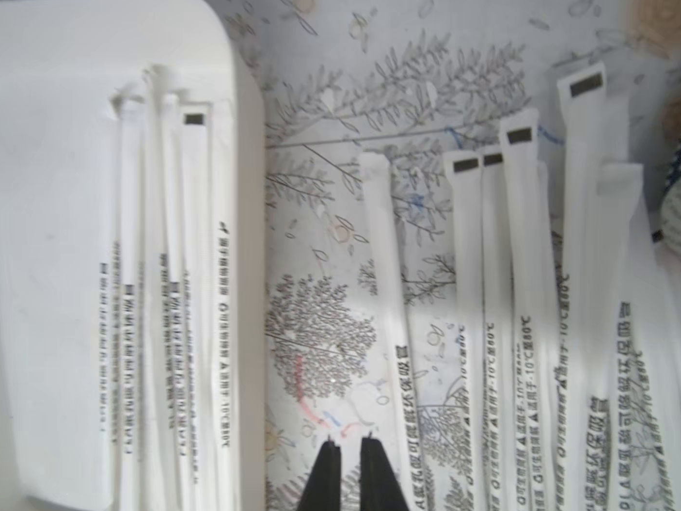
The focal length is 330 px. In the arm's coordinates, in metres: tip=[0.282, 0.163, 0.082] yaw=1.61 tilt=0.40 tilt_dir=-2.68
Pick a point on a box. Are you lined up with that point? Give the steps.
Box: pixel (15, 233)
Spot straight below the gripper: (374, 367)
Error right in the image ≈ -0.202 m
Error up in the image ≈ 0.061 m
Image right, in the arm's axes = (cos(yaw), sin(yaw)) = (cos(1.61), sin(1.61)) = (-0.039, 0.999)
Image up, in the arm's axes = (-sin(yaw), cos(yaw)) = (-0.999, -0.039)
Move = error right × image right + error up × image up = -0.202 × (-0.039, 0.999) + 0.061 × (-0.999, -0.039) = (-0.053, -0.204) m
Target = tip + move = (0.282, 0.163) + (-0.053, -0.204) = (0.229, -0.041) m
Distance to move = √((-0.053)² + (-0.204)²) = 0.211 m
Lined up (within 0.02 m)? 0.211 ≥ 0.02, so no
